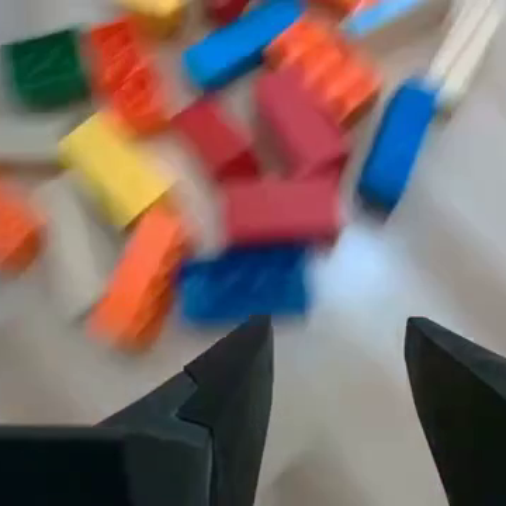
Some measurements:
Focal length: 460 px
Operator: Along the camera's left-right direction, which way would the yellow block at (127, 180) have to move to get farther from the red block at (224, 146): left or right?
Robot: left
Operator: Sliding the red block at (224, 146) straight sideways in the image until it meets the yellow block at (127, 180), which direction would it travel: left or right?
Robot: left
